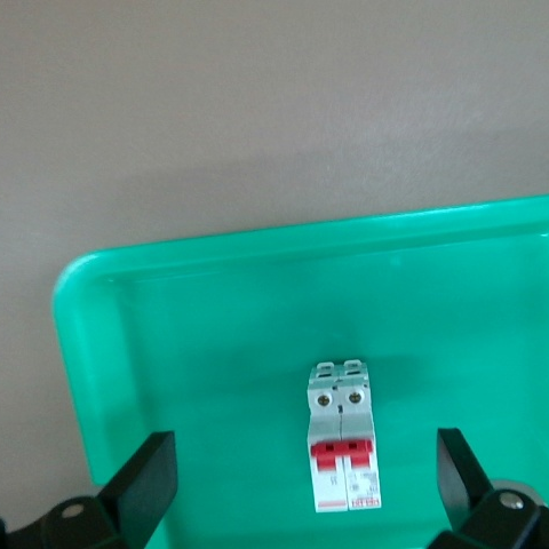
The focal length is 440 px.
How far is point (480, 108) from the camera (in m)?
0.258
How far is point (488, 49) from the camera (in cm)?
25.2
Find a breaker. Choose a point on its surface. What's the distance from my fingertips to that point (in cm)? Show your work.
Where the fingertips would meet: at (306, 437), depth ≈ 16.4 cm
Breaker: at (341, 437), depth ≈ 22.7 cm
Forward = object depth − fingertip depth = 22.7 − 16.4 = 6.3 cm
Right of the fingertips ≈ 1.4 cm
Down from the fingertips ≈ 2.3 cm
Straight-line distance = √(forward² + right² + down²) = √(6.3² + 1.4² + 2.3²) = 6.9 cm
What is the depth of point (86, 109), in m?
0.263
